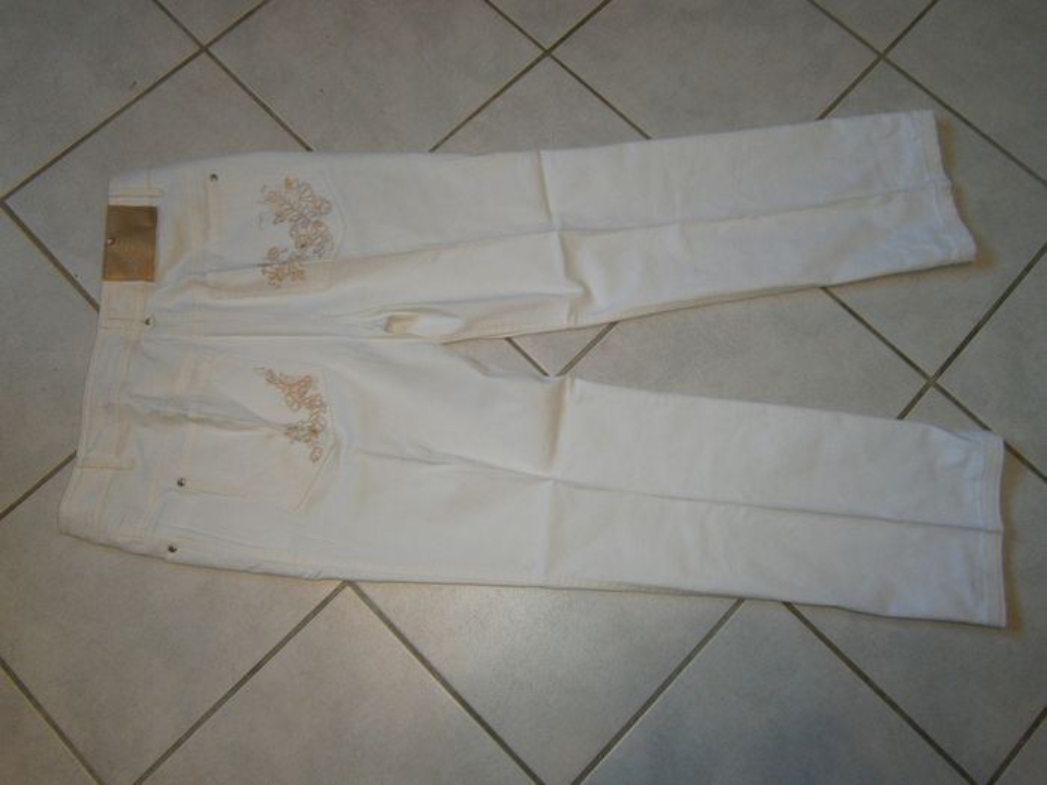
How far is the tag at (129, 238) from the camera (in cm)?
90.8
